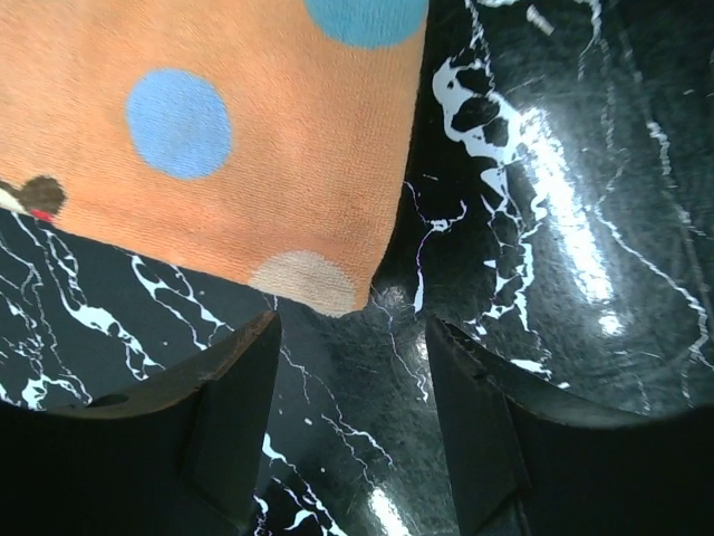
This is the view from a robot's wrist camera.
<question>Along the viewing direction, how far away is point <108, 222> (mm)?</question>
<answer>186 mm</answer>
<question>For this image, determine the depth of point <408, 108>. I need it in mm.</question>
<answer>152 mm</answer>
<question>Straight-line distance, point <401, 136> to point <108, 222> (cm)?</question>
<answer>13.0 cm</answer>
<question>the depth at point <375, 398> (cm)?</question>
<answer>20.7 cm</answer>
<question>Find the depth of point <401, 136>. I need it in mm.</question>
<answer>155 mm</answer>
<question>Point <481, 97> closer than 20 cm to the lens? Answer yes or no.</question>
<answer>yes</answer>
